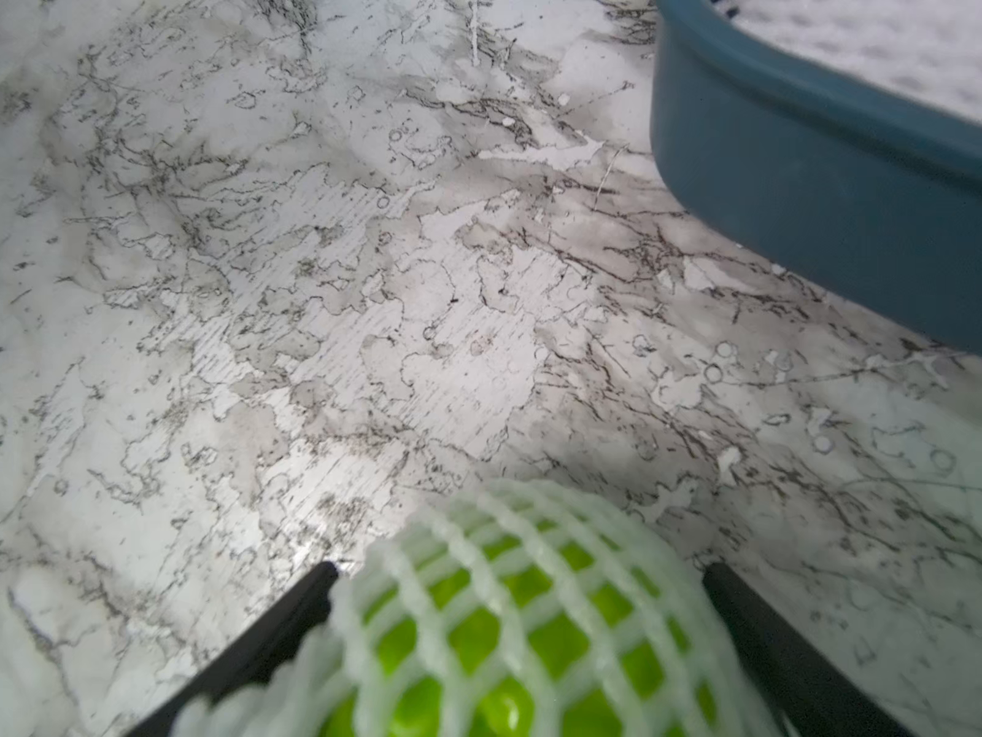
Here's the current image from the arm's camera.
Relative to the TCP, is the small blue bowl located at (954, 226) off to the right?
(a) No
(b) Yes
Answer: (b) Yes
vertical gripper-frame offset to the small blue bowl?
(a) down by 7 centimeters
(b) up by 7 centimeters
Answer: (b) up by 7 centimeters
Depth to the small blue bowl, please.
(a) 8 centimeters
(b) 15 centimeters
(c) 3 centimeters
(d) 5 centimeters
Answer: (a) 8 centimeters
